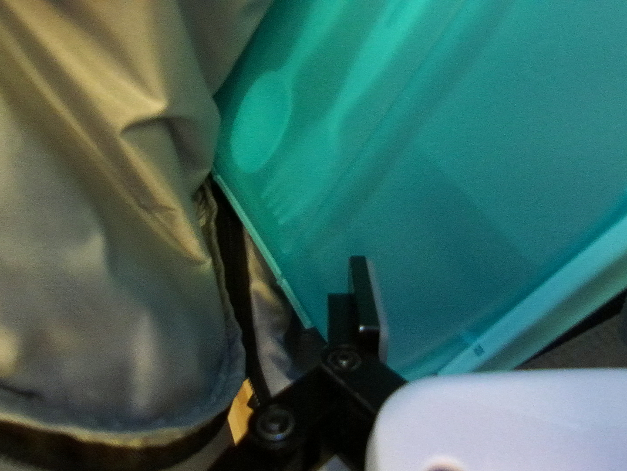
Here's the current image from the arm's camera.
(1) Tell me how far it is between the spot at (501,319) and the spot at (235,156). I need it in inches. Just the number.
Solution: 5.8
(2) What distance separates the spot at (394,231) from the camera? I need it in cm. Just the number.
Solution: 17.0
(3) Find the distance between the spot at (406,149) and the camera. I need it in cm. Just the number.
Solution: 16.3
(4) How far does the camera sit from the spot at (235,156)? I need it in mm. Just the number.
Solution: 227
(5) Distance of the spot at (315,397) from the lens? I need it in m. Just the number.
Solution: 0.101
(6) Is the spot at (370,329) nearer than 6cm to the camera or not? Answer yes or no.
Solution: no
